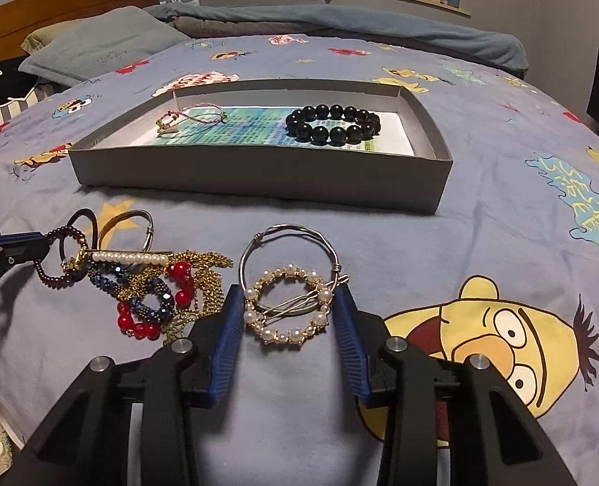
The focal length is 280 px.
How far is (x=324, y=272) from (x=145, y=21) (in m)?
1.40

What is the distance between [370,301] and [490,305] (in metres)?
0.06

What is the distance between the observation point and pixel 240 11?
3.037ft

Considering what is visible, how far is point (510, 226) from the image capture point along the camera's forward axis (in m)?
0.15

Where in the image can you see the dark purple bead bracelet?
(55,277)

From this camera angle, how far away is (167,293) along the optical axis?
13.1 centimetres

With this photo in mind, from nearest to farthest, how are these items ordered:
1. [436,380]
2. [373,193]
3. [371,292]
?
[436,380], [371,292], [373,193]

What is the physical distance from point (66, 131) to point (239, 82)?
32.3 centimetres

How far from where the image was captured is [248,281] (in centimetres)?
13.3

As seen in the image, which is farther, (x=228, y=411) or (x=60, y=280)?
(x=60, y=280)

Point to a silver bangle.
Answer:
(290, 241)

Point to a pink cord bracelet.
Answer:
[194, 116]

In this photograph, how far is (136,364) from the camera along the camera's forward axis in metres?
0.07

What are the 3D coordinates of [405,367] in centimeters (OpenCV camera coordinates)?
(3.0, 3.5, 6.9)

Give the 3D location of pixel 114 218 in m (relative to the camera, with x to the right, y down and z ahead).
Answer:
(-0.131, -0.016, 0.168)

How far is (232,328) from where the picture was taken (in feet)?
0.30

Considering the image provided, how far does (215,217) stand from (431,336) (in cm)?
13.3

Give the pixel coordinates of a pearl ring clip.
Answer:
[287,306]

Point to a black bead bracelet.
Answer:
(333, 126)

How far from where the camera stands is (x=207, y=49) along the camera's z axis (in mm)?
724

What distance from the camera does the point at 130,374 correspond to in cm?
6.6

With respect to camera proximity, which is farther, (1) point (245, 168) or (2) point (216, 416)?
(1) point (245, 168)

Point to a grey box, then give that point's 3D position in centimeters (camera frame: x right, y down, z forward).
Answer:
[263,173], at (-2.0, -3.9, 15.5)
